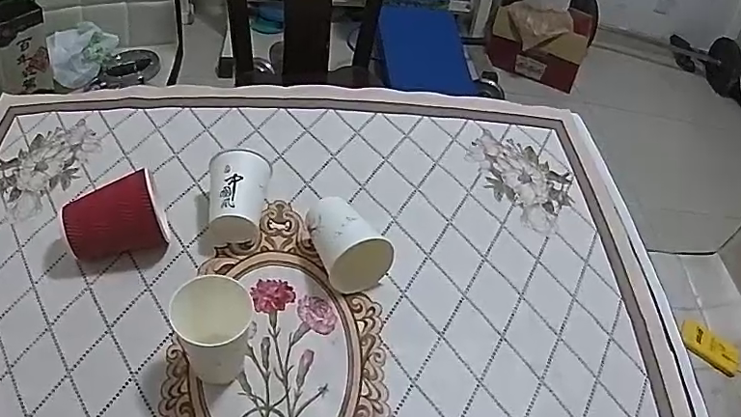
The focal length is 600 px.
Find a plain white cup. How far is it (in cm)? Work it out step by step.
Pixel: (207, 310)
Endpoints: (211, 274), (211, 383)
Size in pixels = 383 - 274 = 109 px
Real size ≈ 10.1 cm
Depth = focal length * real size / size in pixels = 600 * 10.1 / 109 = 55.6 cm
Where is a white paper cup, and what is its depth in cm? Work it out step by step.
Pixel: (358, 258)
Endpoints: (307, 214), (379, 280)
Size in pixels = sqrt((379 - 307)^2 + (280 - 214)^2) = 98 px
Real size ≈ 10.2 cm
Depth = focal length * real size / size in pixels = 600 * 10.2 / 98 = 62.4 cm
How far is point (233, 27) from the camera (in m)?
1.319
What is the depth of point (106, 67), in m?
1.337
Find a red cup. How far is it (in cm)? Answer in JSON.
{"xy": [117, 218], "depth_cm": 58.9}
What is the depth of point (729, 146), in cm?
214.0
